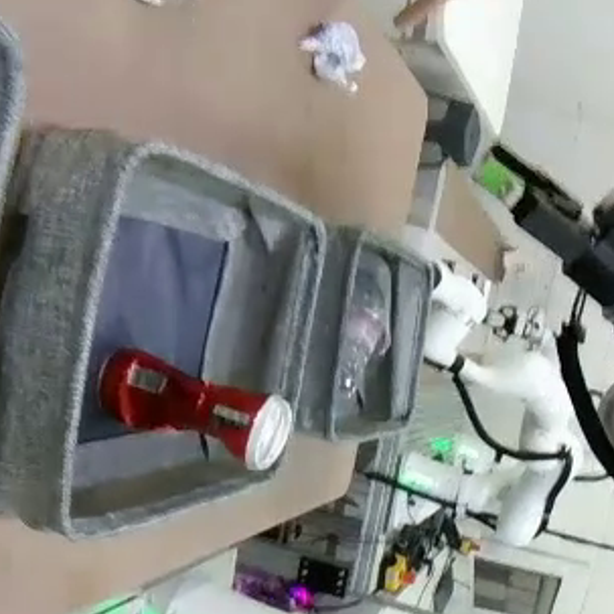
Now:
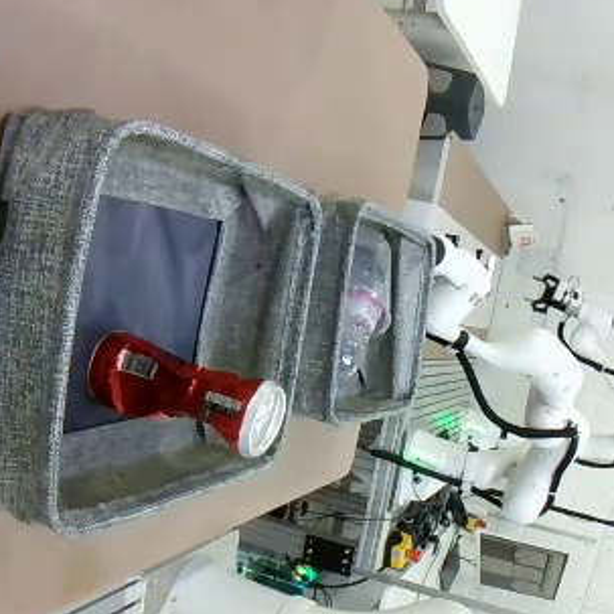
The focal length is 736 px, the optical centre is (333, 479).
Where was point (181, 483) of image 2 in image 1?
[187, 495]
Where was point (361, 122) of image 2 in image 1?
[363, 147]
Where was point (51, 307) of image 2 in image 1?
[68, 318]
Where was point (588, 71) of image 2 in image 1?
[584, 98]
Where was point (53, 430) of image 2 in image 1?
[68, 438]
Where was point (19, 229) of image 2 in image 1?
[38, 243]
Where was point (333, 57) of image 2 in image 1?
[337, 83]
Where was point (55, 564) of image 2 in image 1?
[61, 574]
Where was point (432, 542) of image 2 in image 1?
[426, 564]
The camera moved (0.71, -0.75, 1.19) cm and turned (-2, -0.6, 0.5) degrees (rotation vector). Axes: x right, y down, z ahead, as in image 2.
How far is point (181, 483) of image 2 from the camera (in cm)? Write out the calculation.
Match in image 1: (187, 495)
Lens distortion: small
Corrected for the turn = (187, 495) rotated by (2, 0.6, -0.5) degrees = (195, 471)
Parallax in x = 195 − 181 = 14 px
Pixels from centre = 195 − 333 = -138 px
Depth = (focal length × move right − pixels from centre × move ahead) ÷ parallax = (736 × 0.71 − (-138) × 1.19) ÷ 14 = (522.56 − (-164.22)) ÷ 14 = 686.78 ÷ 14 = 49.1 cm
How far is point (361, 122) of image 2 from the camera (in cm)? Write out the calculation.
Match in image 1: (363, 147)
Lens distortion: too large to triangulate
Depth by eye ≈ 76.6 cm
